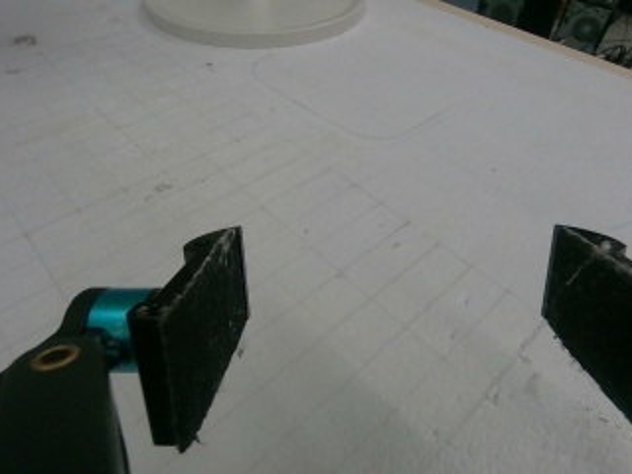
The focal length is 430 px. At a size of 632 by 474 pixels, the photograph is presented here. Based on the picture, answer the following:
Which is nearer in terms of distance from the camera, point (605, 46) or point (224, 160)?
point (224, 160)

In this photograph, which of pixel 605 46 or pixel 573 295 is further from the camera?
pixel 605 46

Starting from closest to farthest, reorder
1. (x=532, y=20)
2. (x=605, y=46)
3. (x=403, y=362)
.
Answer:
(x=403, y=362), (x=532, y=20), (x=605, y=46)

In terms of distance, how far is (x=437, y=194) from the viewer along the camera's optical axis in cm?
22.9

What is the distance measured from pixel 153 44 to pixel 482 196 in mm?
292

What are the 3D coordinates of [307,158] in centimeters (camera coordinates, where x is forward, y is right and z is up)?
(25.2, -0.5, 4.6)

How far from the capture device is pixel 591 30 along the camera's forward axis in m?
1.335

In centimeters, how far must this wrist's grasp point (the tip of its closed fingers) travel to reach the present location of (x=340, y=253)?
9.0

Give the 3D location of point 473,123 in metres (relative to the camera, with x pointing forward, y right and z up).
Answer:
(0.278, 0.105, 0.076)

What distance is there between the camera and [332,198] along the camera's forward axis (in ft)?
0.748

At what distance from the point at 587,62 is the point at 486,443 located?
342mm

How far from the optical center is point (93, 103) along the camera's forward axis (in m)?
0.296

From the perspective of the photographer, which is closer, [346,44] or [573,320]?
[573,320]

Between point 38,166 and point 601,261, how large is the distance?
273 mm

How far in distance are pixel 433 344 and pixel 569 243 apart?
90mm

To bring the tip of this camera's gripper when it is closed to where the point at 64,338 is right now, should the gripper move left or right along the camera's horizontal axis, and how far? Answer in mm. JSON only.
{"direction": "left", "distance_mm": 57}

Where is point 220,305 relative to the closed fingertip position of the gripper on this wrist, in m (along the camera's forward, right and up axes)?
(-0.021, -0.038, -0.008)

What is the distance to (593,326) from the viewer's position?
80 millimetres

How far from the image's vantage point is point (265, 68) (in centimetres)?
33.2

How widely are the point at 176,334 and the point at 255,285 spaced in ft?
0.388

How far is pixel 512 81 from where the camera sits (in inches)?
12.51

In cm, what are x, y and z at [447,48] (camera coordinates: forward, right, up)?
(35.8, 11.3, 16.2)

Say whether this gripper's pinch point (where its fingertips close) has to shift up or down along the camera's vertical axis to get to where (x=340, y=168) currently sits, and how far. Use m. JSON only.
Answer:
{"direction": "up", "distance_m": 0.045}

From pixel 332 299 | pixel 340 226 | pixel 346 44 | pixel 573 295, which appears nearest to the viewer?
pixel 573 295

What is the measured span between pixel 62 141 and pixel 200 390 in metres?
0.242

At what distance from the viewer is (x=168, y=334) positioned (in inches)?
2.73

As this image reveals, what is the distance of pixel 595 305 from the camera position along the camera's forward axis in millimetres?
79
